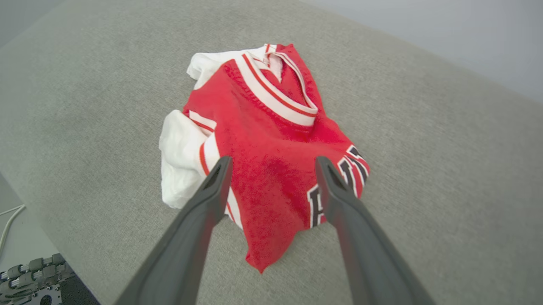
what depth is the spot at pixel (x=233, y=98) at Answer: The spot at pixel (x=233, y=98) has a depth from the camera of 168 millimeters.
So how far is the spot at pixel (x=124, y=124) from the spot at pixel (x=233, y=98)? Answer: A straight line from the spot at pixel (x=124, y=124) to the spot at pixel (x=233, y=98) would be 176 millimeters long.
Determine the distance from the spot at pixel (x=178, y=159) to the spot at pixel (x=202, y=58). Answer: The distance of the spot at pixel (x=178, y=159) from the spot at pixel (x=202, y=58) is about 142 millimeters.
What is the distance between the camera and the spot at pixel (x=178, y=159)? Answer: Along the camera's viewing axis, the spot at pixel (x=178, y=159) is 161 millimeters out.
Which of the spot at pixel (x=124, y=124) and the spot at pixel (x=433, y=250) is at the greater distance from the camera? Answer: Of the spot at pixel (x=124, y=124) and the spot at pixel (x=433, y=250), the one farther from the camera is the spot at pixel (x=124, y=124).
